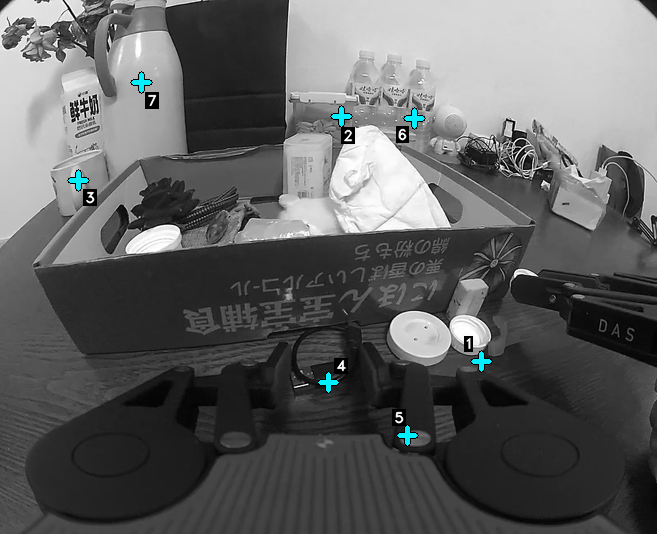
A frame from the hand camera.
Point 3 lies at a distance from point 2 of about 430 mm.
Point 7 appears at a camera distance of 303 mm.
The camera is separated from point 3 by 287 mm.
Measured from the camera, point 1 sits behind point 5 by 112 mm.
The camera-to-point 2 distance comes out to 485 mm.
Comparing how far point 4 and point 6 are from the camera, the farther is point 6.
